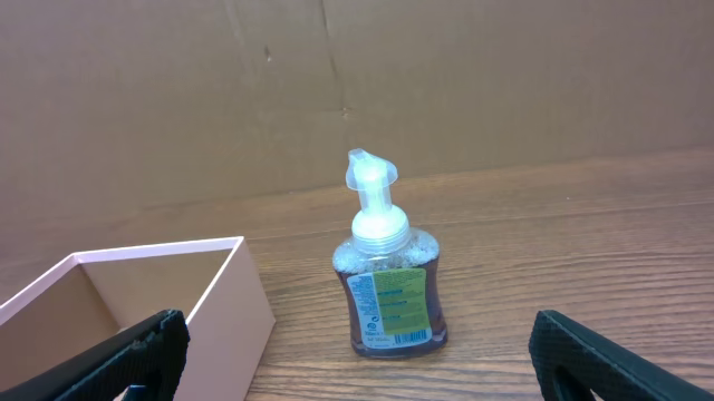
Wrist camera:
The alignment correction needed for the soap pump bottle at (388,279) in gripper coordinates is 25 millimeters right and 92 millimeters down.
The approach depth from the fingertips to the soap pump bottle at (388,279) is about 145 millimeters.
